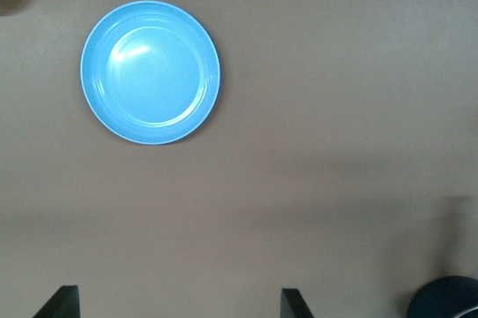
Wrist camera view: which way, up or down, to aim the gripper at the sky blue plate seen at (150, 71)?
Up

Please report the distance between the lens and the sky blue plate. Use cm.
49.9 centimetres

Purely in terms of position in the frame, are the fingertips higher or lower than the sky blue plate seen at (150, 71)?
Lower

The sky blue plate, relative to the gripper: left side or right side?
Left

